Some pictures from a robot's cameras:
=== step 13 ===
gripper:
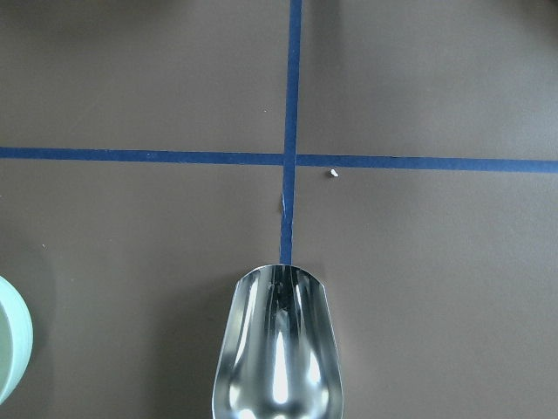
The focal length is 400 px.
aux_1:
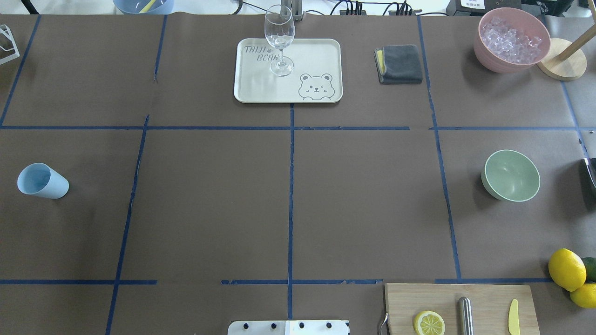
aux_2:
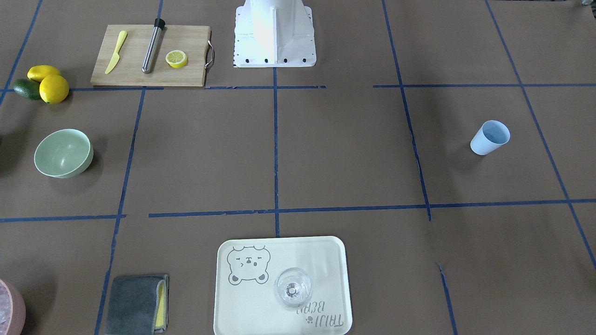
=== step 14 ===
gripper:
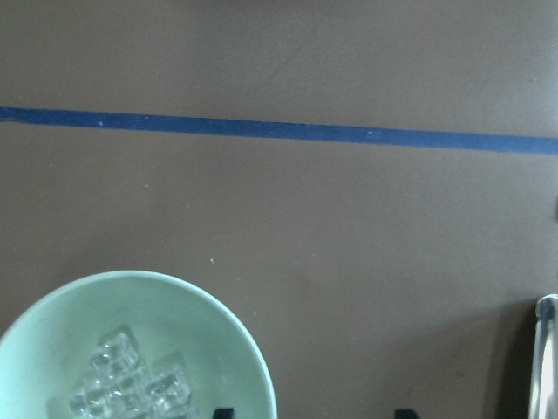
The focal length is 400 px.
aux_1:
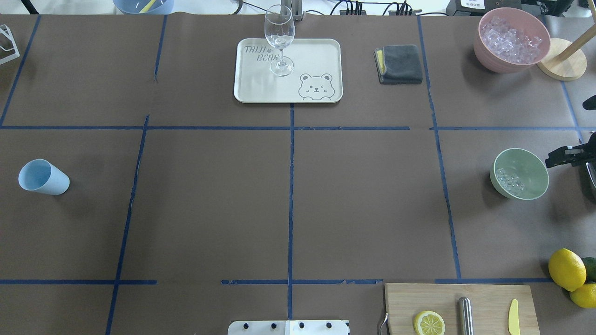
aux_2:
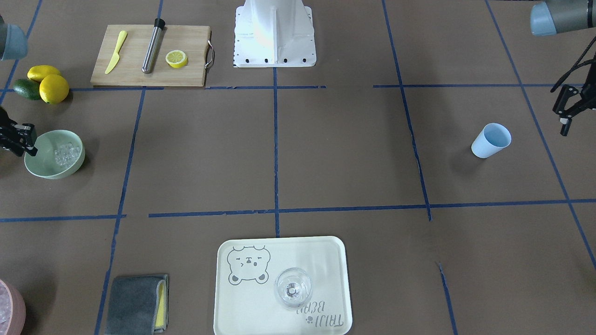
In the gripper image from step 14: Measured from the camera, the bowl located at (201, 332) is 9 in away.
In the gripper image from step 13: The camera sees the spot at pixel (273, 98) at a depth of 14 in.
